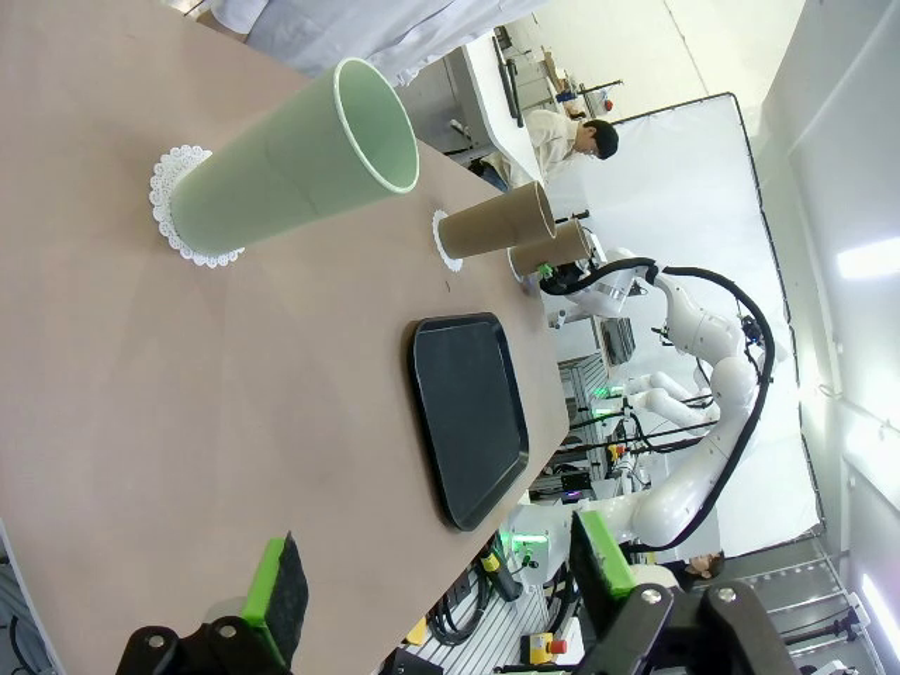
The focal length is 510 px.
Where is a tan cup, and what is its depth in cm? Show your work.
Pixel: (513, 218)
Opposite edges: (443, 247), (549, 207)
Size in the image = √((549 − 443)² + (247 − 207)²) = 113 px
Physical size ≈ 16.6 cm
Depth = focal length × physical size / size in the image = 510 × 16.6 / 113 = 74.9 cm
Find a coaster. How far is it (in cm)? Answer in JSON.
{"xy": [179, 161], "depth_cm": 31.8}
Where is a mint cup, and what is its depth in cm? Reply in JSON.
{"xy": [335, 151], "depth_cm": 24.2}
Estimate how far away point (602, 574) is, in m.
0.10
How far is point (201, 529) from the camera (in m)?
0.28
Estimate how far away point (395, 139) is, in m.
0.31
